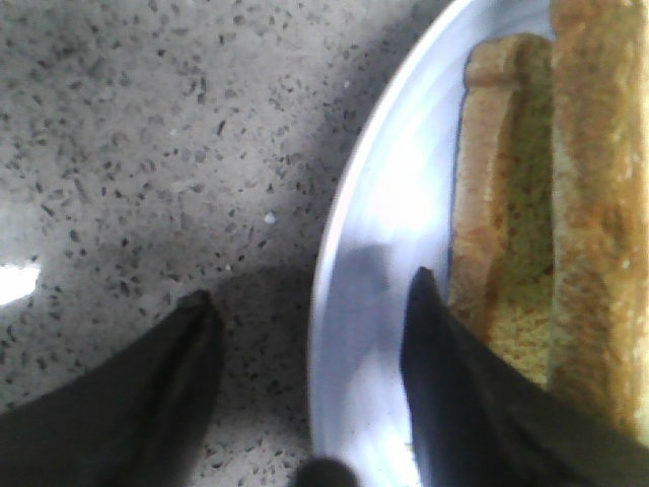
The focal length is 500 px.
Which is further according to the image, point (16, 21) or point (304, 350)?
point (304, 350)

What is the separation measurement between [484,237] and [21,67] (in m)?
0.118

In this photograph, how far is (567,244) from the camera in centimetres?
10.2

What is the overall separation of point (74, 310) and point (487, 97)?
11.6cm

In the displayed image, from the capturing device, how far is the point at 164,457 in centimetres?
8.4

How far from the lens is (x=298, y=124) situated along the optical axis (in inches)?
5.31

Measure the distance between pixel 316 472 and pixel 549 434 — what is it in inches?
1.41

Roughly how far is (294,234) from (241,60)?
48 mm

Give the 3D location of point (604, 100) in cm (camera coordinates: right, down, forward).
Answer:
(5.4, -2.3, 9.7)

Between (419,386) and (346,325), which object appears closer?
(419,386)

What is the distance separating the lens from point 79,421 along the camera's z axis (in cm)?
6.7

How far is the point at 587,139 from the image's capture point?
9.9 centimetres

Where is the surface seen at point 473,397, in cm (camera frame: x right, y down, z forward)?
(2.4, 2.8, 8.1)

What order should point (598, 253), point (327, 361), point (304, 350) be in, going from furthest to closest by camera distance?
point (304, 350), point (327, 361), point (598, 253)

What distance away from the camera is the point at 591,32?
0.326 feet

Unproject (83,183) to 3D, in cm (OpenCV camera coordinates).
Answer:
(-5.6, -0.9, 11.6)

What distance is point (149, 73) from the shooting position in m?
0.120

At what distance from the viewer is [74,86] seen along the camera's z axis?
0.114 m

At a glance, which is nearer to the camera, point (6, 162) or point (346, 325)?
point (6, 162)

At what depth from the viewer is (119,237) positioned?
120 mm

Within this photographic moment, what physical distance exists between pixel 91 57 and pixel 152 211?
0.038 metres

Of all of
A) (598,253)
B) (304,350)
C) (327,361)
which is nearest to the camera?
(598,253)

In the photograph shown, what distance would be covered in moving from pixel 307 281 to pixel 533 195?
65 millimetres
